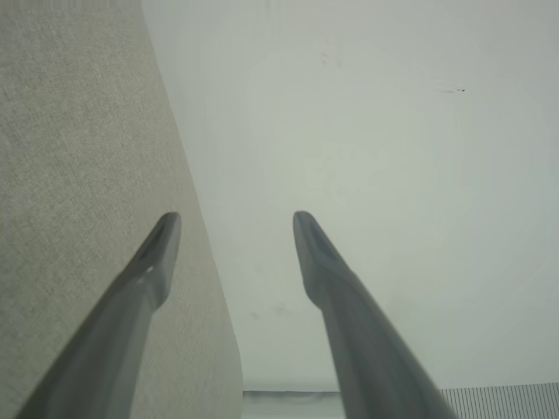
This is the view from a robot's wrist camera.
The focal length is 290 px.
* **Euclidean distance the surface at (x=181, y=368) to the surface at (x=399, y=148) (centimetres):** 60
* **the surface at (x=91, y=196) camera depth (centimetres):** 19
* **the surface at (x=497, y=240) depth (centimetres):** 82
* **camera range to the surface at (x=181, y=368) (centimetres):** 31
